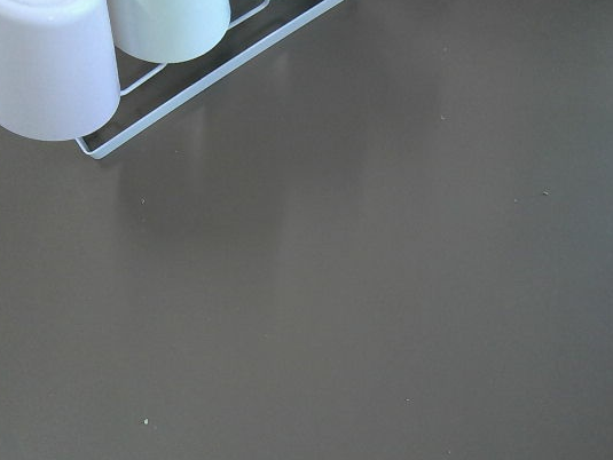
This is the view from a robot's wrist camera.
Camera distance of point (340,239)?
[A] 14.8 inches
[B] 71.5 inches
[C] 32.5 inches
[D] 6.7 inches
[A] 14.8 inches
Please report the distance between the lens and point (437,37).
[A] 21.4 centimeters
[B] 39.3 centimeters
[B] 39.3 centimeters
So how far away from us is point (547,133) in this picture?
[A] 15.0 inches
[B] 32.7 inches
[A] 15.0 inches
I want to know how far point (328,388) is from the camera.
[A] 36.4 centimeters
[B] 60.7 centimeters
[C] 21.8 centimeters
[A] 36.4 centimeters
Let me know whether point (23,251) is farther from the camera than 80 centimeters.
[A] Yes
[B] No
[B] No
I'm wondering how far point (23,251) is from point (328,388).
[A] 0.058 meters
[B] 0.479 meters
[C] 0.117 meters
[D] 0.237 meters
[D] 0.237 meters
